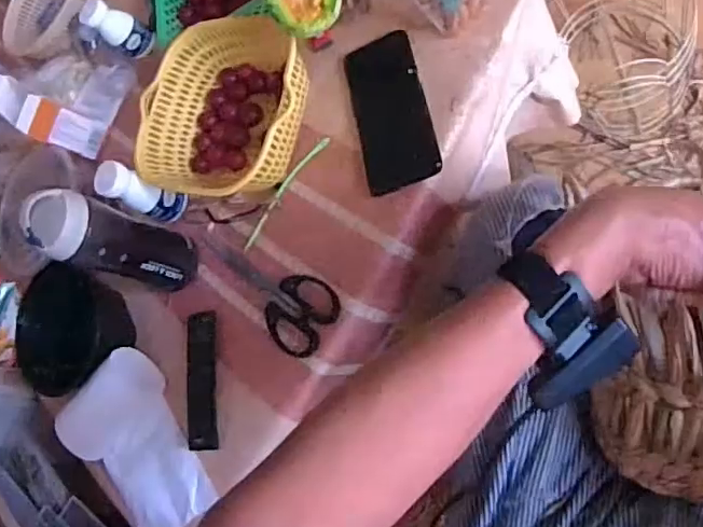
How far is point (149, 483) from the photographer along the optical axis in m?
0.686

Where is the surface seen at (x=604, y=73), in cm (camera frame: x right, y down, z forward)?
(40.5, -28.1, 95.6)

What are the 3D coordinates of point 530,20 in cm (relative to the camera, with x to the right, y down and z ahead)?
(18.6, -23.6, 61.7)

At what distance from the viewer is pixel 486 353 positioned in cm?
32.4

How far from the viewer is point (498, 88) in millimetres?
609

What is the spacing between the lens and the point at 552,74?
0.667 m

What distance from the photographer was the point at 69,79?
0.875 metres

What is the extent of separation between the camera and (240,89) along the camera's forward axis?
2.334ft

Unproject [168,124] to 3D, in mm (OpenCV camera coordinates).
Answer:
(-206, -155, 714)

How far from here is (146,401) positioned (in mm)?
682

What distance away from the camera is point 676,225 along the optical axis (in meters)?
0.337

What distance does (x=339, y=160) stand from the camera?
0.649 metres
